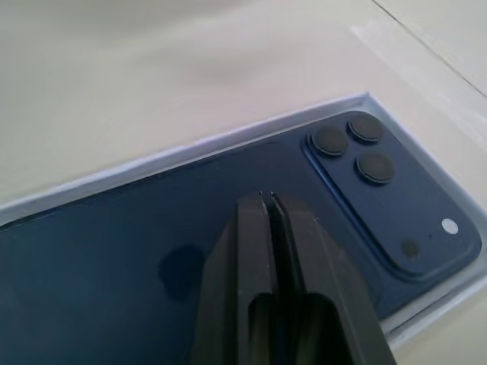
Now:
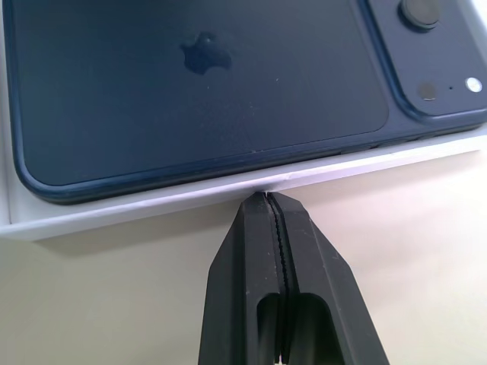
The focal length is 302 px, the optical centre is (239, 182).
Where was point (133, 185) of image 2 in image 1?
out of view
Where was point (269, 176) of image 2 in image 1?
out of view
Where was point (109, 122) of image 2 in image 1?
out of view
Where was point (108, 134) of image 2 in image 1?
out of view
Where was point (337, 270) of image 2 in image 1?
on the gripper
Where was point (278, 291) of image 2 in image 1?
on the gripper
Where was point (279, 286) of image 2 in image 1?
on the gripper
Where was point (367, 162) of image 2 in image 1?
out of view
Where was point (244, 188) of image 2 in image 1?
out of view
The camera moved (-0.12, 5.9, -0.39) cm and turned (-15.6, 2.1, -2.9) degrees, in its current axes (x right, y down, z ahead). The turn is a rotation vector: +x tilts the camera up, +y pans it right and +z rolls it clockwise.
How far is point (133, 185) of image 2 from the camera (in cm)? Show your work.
Match in image 1: out of view, so can't triangulate
Depth ≈ 8.2 cm
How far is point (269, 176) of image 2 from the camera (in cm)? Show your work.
Match in image 1: out of view, so can't triangulate
Depth ≈ 9.4 cm
